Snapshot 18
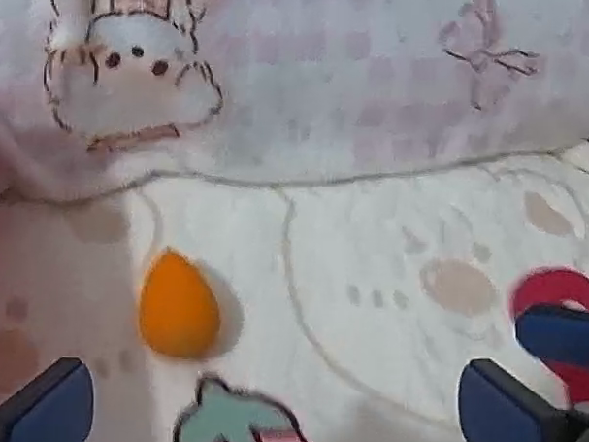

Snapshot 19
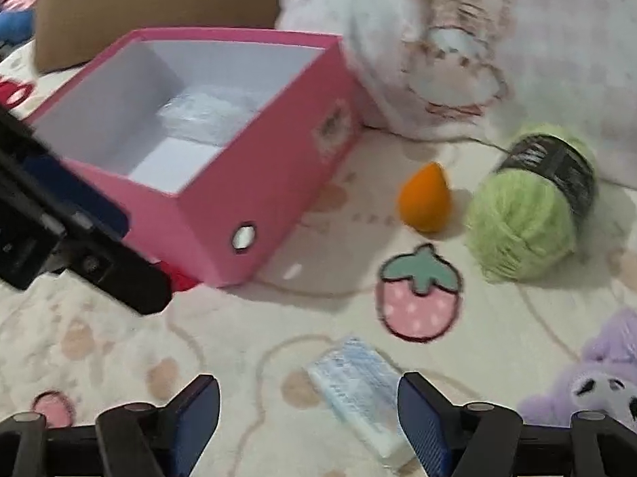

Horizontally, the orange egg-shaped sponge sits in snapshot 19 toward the right.
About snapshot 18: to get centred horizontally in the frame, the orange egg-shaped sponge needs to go right.
